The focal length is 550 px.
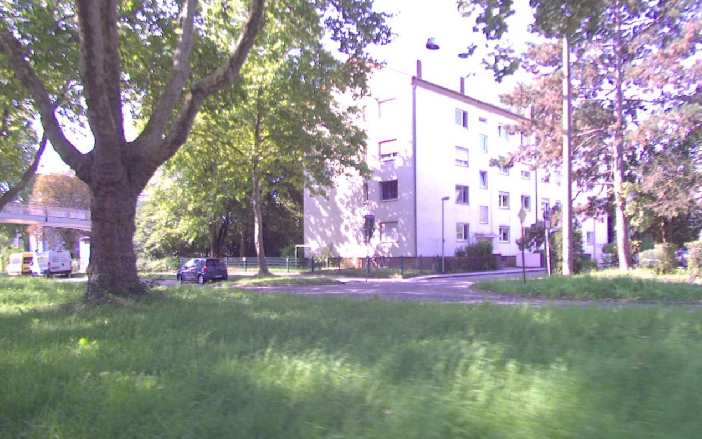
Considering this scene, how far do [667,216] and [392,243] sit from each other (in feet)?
55.7

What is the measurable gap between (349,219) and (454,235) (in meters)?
7.74

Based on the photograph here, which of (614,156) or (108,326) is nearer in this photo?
(108,326)

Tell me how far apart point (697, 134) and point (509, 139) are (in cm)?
2162

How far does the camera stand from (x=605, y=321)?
7006mm

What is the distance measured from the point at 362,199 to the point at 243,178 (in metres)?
8.65

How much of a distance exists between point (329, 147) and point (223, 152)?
32.3ft

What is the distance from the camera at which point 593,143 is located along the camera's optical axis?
2908cm

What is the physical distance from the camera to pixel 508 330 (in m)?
6.64

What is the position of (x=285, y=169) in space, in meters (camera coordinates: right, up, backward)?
(-5.40, 3.97, -45.87)

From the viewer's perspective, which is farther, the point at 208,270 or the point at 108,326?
the point at 208,270

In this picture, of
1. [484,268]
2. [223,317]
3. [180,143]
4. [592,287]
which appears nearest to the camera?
[223,317]

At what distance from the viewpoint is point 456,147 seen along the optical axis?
4104 centimetres

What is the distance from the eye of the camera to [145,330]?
7885 millimetres

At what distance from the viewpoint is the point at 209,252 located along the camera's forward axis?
5565 cm

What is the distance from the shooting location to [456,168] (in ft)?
134

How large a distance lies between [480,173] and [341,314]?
37705 mm

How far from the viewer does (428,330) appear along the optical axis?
694cm

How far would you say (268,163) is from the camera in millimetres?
39147

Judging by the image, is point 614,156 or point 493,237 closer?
point 614,156

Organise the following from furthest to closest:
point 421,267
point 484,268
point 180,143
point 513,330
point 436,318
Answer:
1. point 484,268
2. point 421,267
3. point 180,143
4. point 436,318
5. point 513,330

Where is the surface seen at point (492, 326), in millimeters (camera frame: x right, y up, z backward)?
(1820, -1331, -6993)

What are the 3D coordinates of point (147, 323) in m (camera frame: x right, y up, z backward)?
(-3.09, -1.53, -8.36)
